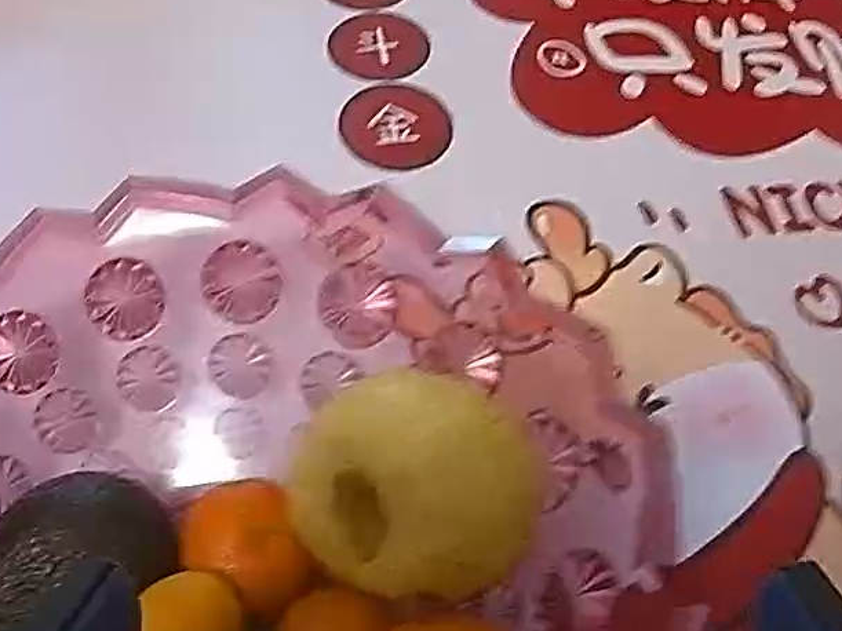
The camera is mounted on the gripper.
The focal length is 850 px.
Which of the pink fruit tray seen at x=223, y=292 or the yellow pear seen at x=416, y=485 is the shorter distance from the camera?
The yellow pear is closer.
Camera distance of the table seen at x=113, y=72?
The table seen at x=113, y=72 sits about 42.9 centimeters away.
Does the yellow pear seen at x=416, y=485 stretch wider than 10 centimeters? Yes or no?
No.
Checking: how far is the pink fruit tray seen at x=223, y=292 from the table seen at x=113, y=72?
That's roughly 21.4 centimeters.
